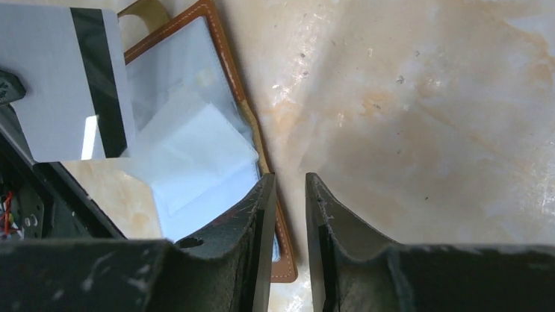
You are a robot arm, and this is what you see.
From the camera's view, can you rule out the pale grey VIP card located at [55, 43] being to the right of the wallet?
yes

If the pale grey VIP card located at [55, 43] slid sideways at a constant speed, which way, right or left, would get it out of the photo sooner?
left

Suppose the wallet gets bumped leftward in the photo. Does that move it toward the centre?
no

